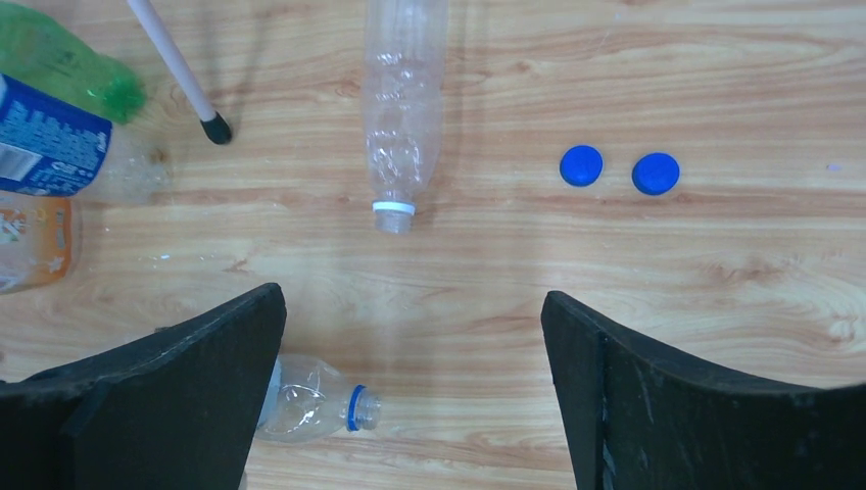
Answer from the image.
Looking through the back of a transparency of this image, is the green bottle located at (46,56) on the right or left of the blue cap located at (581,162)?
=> right
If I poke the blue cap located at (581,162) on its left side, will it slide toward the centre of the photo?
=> no
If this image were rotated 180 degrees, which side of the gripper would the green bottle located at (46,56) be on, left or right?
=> right
